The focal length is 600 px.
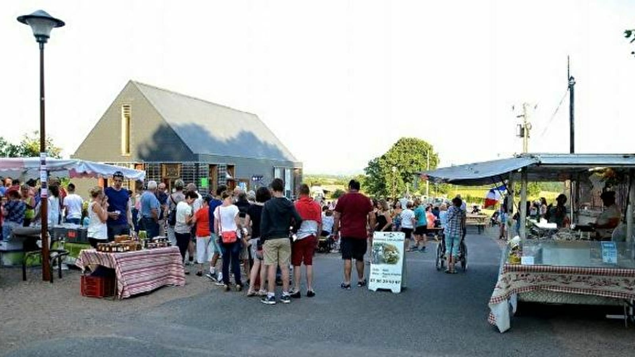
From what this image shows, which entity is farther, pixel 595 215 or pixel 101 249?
pixel 595 215

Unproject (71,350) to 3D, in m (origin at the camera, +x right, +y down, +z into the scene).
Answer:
(-2.51, 1.75, 6.14)

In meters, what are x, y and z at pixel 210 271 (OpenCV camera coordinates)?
(-1.94, 1.69, 10.98)

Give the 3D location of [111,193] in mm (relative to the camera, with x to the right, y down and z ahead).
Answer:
(-3791, 285, 11070)

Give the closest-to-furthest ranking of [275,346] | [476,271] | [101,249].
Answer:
[275,346], [101,249], [476,271]

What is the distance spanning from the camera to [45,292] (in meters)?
9.51

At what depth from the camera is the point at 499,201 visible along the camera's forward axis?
29203 millimetres

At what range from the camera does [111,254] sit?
8.88 metres

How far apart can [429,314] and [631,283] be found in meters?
2.53

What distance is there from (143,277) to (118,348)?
127 inches

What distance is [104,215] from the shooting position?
10.1 meters

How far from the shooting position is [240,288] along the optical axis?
9867 millimetres

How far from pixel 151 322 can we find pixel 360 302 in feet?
10.2

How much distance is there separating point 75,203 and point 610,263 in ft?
34.9

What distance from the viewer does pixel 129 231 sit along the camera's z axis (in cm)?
1127

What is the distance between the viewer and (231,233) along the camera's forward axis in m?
9.67

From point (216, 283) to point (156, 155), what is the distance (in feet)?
64.0

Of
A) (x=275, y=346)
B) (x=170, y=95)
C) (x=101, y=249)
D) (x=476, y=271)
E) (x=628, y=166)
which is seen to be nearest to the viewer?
(x=275, y=346)

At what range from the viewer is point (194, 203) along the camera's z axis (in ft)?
40.0

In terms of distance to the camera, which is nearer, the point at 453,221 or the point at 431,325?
the point at 431,325

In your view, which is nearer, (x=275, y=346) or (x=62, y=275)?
(x=275, y=346)

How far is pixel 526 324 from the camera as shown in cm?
771

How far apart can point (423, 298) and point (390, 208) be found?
9809mm
